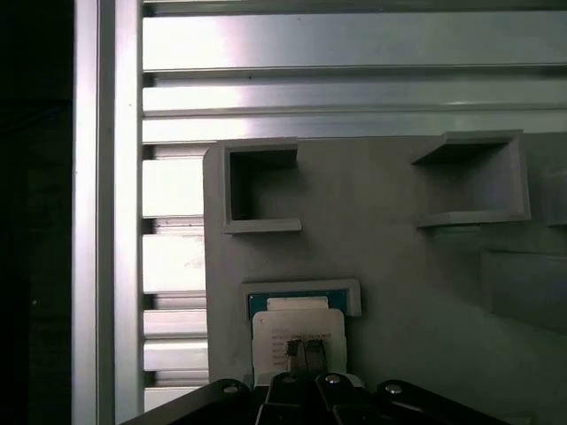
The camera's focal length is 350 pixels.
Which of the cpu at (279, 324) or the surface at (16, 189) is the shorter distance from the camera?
The cpu at (279, 324).

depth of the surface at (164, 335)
184 millimeters.

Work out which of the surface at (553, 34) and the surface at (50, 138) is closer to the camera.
The surface at (553, 34).

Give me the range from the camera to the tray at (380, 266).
179 millimeters.

